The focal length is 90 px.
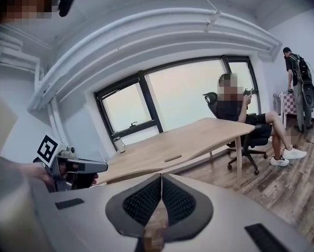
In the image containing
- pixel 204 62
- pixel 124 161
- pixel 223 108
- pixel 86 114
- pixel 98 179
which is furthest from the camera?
pixel 204 62

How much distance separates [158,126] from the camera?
1463 mm

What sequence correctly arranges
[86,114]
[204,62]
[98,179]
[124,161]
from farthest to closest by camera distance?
[204,62] → [86,114] → [124,161] → [98,179]

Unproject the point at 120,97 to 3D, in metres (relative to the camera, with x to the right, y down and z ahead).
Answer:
(-0.650, -0.500, 1.466)

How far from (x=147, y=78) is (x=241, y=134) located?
57.95 inches

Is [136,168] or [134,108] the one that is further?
[134,108]

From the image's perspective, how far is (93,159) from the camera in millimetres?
1193

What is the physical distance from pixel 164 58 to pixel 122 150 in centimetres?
137.6

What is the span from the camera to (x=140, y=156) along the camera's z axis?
29.02 inches

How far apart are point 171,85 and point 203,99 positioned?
61.8 centimetres

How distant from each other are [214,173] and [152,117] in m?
1.27

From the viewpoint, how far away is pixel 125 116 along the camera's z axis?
1.52 meters

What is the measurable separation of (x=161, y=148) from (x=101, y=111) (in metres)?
1.35

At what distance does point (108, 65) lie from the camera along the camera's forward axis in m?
1.05

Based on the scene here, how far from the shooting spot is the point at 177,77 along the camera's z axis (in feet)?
4.56

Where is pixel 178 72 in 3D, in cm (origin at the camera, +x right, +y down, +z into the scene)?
(35.6, -92.7, 137.7)

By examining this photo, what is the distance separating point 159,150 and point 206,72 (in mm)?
1628

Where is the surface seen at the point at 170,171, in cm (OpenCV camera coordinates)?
(22.2, 75.2, 131.5)

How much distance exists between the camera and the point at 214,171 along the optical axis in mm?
1017

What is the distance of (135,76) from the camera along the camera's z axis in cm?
136.3

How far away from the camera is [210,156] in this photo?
1246 mm

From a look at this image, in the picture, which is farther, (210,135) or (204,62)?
(204,62)

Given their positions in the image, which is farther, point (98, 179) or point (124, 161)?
point (124, 161)
